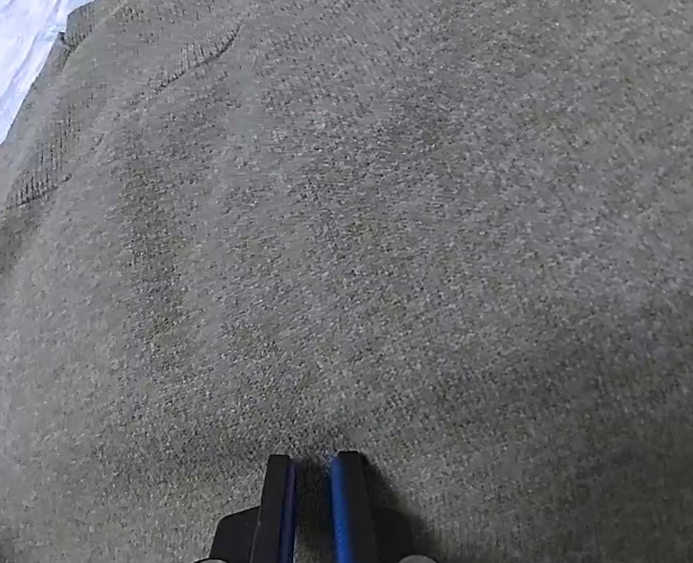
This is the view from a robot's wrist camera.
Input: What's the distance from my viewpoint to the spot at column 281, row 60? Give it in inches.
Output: Somewhere near 6 in.
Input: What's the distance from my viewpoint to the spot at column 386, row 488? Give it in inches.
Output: It's about 4 in away.
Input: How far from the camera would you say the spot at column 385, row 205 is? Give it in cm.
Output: Close to 12 cm.
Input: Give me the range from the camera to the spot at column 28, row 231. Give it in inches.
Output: Looks like 7 in.
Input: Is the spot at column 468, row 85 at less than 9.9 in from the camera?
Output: Yes.
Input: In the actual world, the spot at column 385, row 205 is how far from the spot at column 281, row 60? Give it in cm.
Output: Close to 6 cm.
